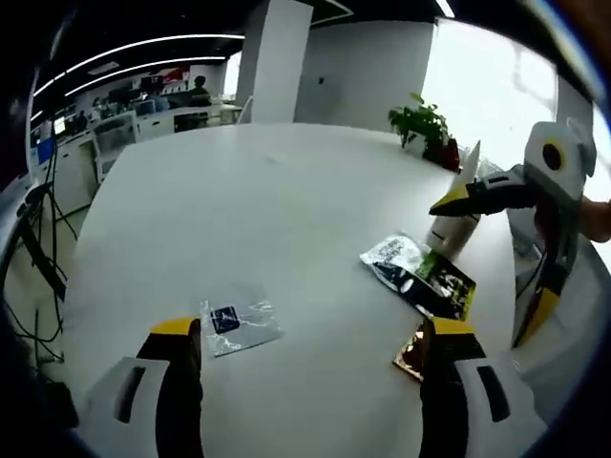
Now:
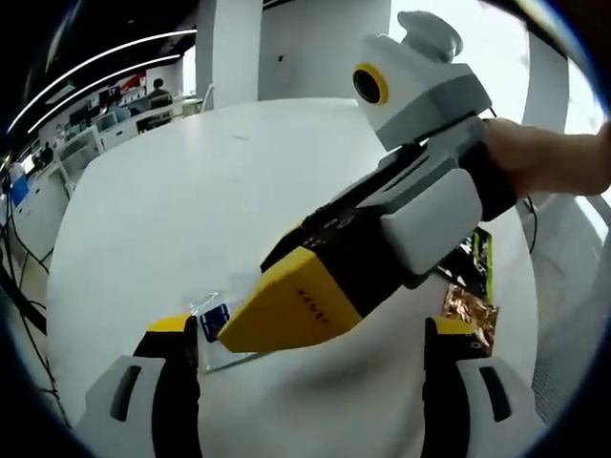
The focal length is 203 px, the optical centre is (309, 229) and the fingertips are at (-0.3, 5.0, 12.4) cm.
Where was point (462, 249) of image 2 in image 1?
[441, 291]
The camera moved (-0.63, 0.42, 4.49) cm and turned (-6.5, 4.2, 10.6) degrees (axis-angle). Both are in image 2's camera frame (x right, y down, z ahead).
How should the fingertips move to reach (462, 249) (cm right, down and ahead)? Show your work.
Same point in image 1: (441, 291)
Lens distortion: too large to triangulate
Estimated depth: about 17.2 cm
Right of the camera: about 16.5 cm
Down from the camera: about 2.2 cm
Offset = (right, down, depth) - fingertips = (16.5, 2.2, 17.2) - (-0.3, 5.0, 12.4) = (16.8, -2.8, 4.8) cm
Between the fingers? no
